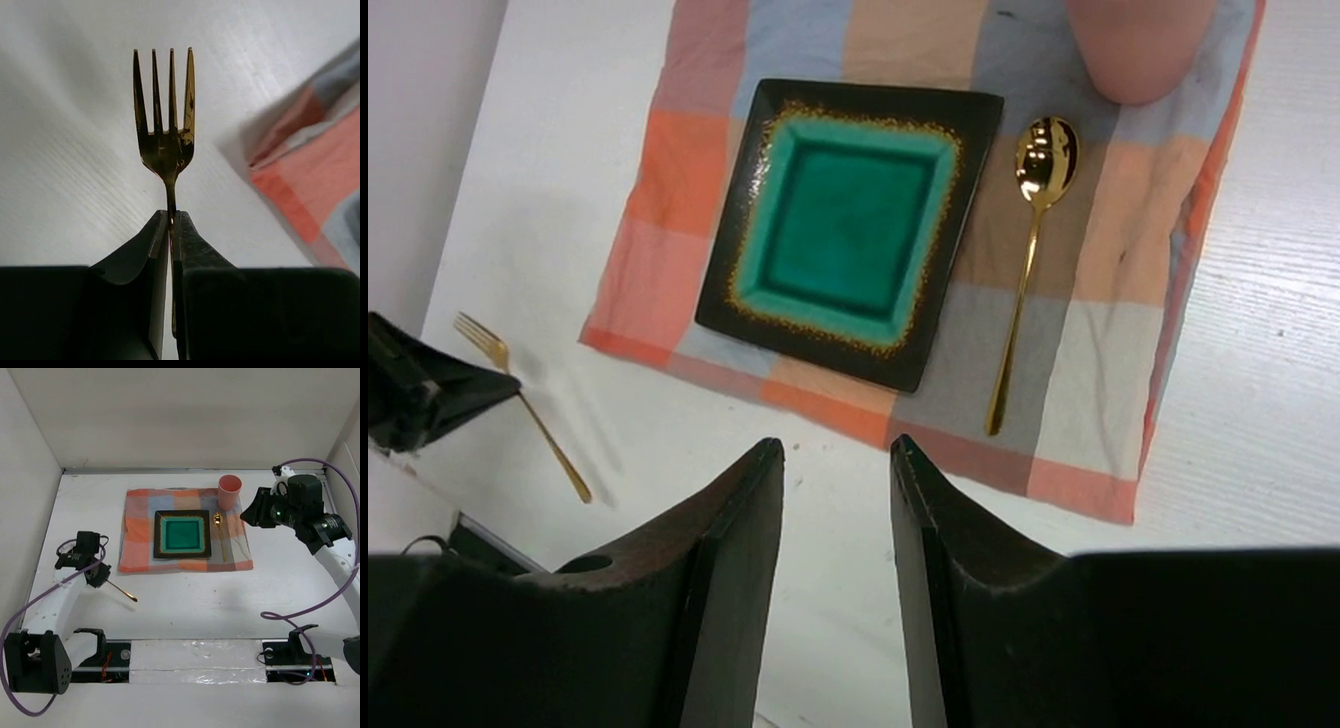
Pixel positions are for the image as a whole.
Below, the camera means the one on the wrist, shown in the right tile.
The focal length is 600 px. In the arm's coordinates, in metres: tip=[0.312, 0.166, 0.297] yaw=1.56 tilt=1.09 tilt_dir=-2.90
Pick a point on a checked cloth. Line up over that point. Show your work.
Checked cloth: pixel (1098, 349)
Spot straight below the gripper: (1030, 457)
Gap right in the picture ~ 0.044 m
Gap up in the picture ~ 0.062 m
Picture right, in the arm's axes = (cos(yaw), sin(yaw)) = (cos(1.56), sin(1.56)) = (0.011, 1.000)
Picture up, in the arm's axes = (-sin(yaw), cos(yaw)) = (-1.000, 0.011)
Move = gap right * picture right + gap up * picture up = 0.044 * (0.011, 1.000) + 0.062 * (-1.000, 0.011) = (-0.062, 0.045) m
New position = tip + move = (0.312, 0.166) + (-0.062, 0.045) = (0.250, 0.211) m
Distance to move = sqrt((-0.062)**2 + 0.045**2) = 0.077 m
Lined up before the move (within 0.02 m)? 0.077 >= 0.02, so no
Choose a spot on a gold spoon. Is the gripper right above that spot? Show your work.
Gold spoon: pixel (1025, 288)
Spot straight below the gripper: (1030, 457)
Gap right in the picture ~ 0.003 m
Gap up in the picture ~ 0.108 m
Picture right, in the arm's axes = (cos(yaw), sin(yaw)) = (cos(1.56), sin(1.56)) = (0.011, 1.000)
Picture up, in the arm's axes = (-sin(yaw), cos(yaw)) = (-1.000, 0.011)
Move = gap right * picture right + gap up * picture up = 0.003 * (0.011, 1.000) + 0.108 * (-1.000, 0.011) = (-0.108, 0.004) m
New position = tip + move = (0.312, 0.166) + (-0.108, 0.004) = (0.204, 0.170) m
Distance to move = sqrt((-0.108)**2 + 0.004**2) = 0.108 m
Lined up (within 0.02 m)? 0.108 >= 0.02, so no
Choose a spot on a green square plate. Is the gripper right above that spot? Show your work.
Green square plate: pixel (846, 231)
Spot straight below the gripper: (1030, 457)
Gap right in the picture ~ -0.123 m
Gap up in the picture ~ 0.169 m
Picture right, in the arm's axes = (cos(yaw), sin(yaw)) = (cos(1.56), sin(1.56)) = (0.011, 1.000)
Picture up, in the arm's axes = (-sin(yaw), cos(yaw)) = (-1.000, 0.011)
Move = gap right * picture right + gap up * picture up = -0.123 * (0.011, 1.000) + 0.169 * (-1.000, 0.011) = (-0.170, -0.121) m
New position = tip + move = (0.312, 0.166) + (-0.170, -0.121) = (0.142, 0.045) m
Distance to move = sqrt((-0.170)**2 + (-0.121)**2) = 0.209 m
Lined up (within 0.02 m)? 0.209 >= 0.02, so no
